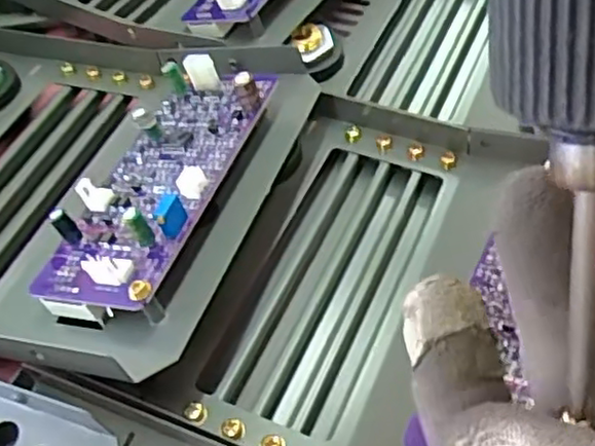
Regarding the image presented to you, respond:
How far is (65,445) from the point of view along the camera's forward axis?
0.672 ft

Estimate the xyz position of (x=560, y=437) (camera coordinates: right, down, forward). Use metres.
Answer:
(0.047, 0.038, 0.124)

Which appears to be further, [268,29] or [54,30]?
[54,30]

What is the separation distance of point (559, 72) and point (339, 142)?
0.694 feet

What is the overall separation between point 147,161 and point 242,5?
0.104m

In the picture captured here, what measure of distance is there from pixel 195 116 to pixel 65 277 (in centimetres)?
8.2

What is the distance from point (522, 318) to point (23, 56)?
297 mm

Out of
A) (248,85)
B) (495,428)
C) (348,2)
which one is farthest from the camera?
(348,2)

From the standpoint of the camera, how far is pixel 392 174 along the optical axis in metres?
0.293

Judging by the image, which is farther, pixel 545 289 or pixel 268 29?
pixel 268 29

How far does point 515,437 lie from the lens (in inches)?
4.98

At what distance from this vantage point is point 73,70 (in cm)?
33.9

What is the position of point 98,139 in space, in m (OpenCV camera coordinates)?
(-0.089, -0.037, 0.318)

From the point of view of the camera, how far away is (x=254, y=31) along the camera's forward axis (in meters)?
0.326

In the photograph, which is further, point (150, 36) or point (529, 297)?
point (150, 36)

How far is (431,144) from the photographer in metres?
0.296

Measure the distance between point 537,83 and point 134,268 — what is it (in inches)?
6.13

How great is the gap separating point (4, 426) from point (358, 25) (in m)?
0.242

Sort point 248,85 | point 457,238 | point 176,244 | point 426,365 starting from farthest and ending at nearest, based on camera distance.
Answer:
point 457,238, point 248,85, point 176,244, point 426,365

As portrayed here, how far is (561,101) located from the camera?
0.092m

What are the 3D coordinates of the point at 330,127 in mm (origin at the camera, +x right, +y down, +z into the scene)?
(14, -41, 304)

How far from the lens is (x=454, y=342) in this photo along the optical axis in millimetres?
152
